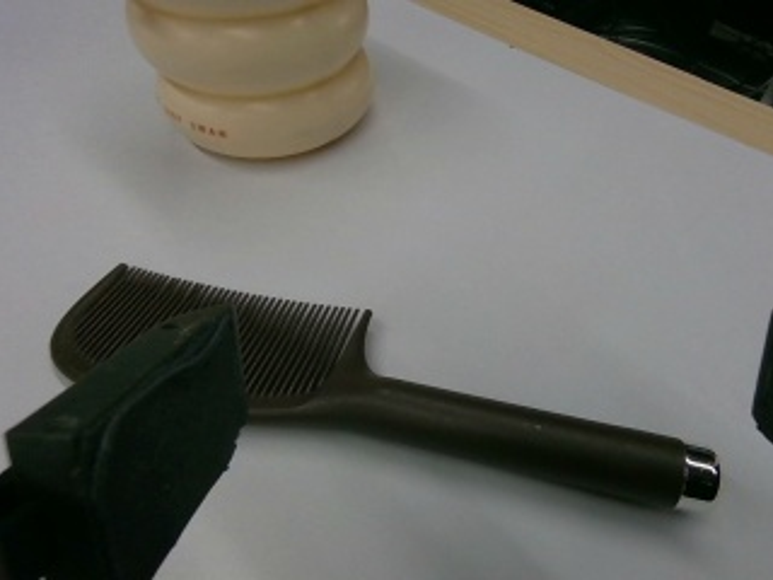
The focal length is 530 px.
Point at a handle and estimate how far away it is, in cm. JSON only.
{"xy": [636, 465], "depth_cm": 13.9}
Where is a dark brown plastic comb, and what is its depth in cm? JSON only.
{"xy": [312, 380], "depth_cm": 16.2}
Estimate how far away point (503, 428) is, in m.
0.15
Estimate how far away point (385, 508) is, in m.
0.15
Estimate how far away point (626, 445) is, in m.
0.14
